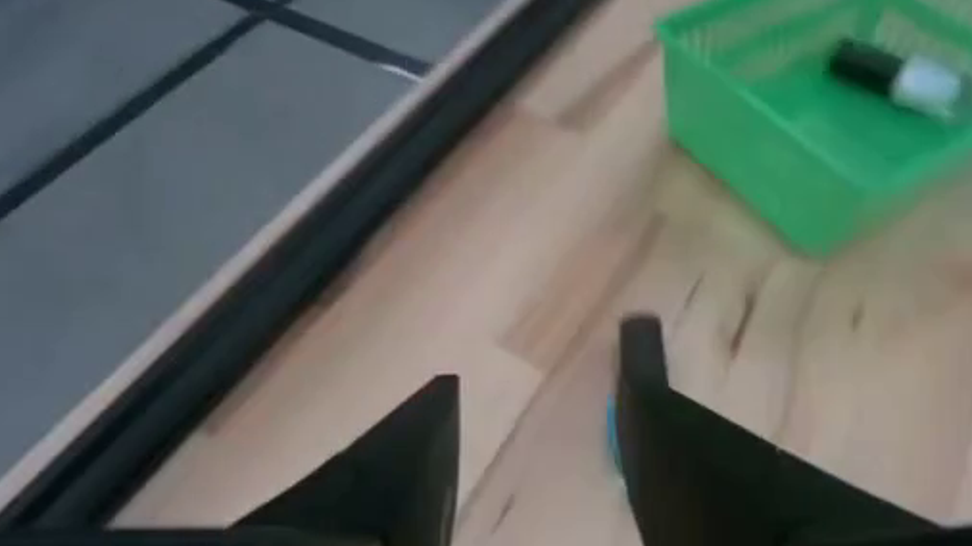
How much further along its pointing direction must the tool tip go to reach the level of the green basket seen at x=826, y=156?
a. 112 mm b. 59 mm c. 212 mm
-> a
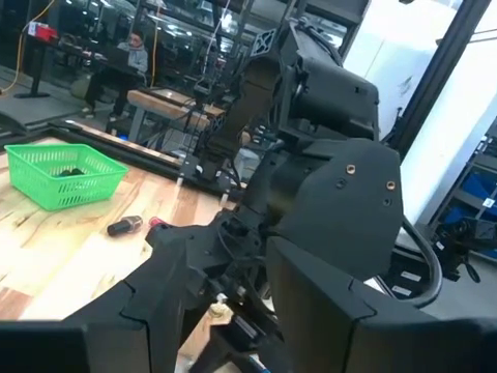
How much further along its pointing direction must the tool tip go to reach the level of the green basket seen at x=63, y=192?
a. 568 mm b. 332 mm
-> b
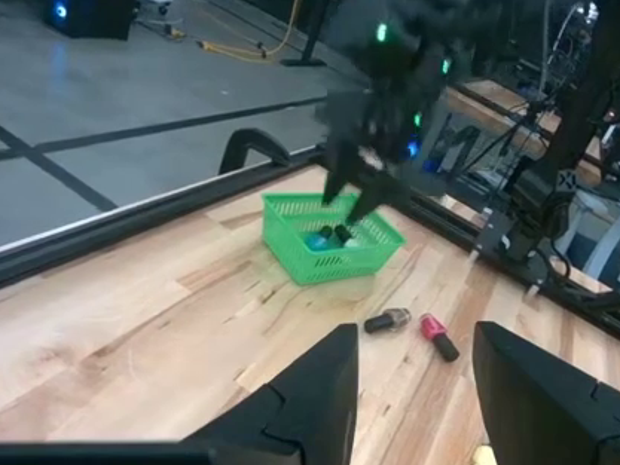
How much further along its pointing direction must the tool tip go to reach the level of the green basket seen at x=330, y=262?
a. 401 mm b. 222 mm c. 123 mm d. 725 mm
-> a
